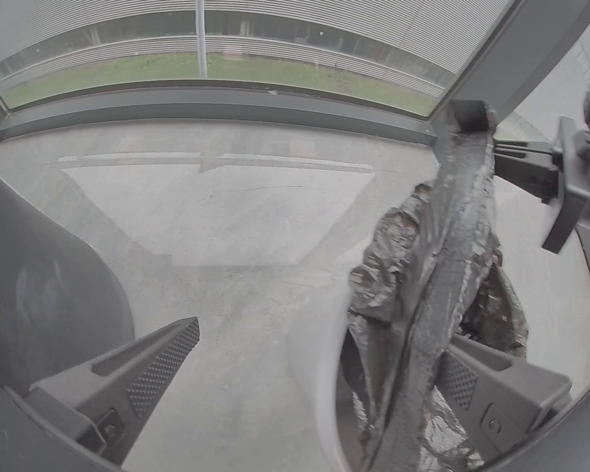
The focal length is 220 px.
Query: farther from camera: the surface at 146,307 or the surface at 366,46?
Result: the surface at 366,46
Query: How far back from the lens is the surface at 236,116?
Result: 44.2 cm
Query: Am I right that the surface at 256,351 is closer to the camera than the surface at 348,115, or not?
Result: yes
